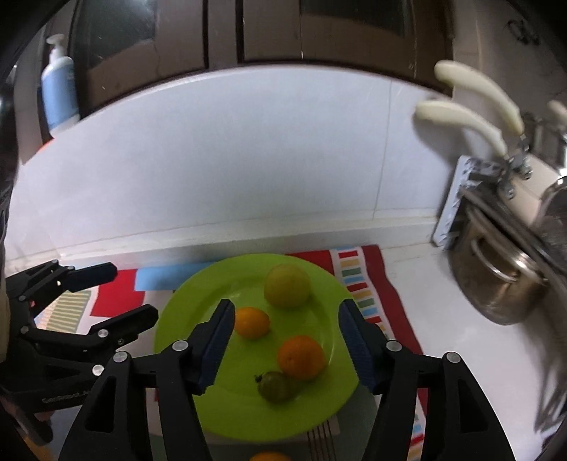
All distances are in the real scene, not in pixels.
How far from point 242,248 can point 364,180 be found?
18.4 centimetres

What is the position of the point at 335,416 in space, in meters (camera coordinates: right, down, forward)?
(0.043, 0.153, 0.146)

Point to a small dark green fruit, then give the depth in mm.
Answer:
(275,387), 150 mm

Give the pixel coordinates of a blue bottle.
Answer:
(58, 95)

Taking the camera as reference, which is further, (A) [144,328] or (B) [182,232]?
(B) [182,232]

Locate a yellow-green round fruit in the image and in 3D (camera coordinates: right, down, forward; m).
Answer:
(286,286), at (0.000, 0.043, 0.219)

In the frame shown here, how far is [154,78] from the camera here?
0.19m

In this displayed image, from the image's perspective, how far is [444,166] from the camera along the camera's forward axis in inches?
10.15

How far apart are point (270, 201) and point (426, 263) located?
10.03 inches

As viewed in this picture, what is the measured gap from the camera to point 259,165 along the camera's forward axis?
0.780 feet

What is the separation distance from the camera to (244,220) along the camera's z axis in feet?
0.92

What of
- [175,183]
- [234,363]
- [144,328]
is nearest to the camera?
[144,328]

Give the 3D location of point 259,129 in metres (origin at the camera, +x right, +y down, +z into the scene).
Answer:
(-0.029, -0.122, 0.211)

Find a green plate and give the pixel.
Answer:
(197,407)

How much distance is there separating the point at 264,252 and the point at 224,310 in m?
0.19

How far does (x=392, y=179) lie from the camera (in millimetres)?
267

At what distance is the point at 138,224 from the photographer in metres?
0.26

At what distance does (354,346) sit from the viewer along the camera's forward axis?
88 millimetres

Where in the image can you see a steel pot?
[496,283]

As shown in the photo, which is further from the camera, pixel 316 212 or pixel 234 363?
pixel 316 212

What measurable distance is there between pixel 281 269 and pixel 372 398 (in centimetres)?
16.2

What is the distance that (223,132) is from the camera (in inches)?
8.14
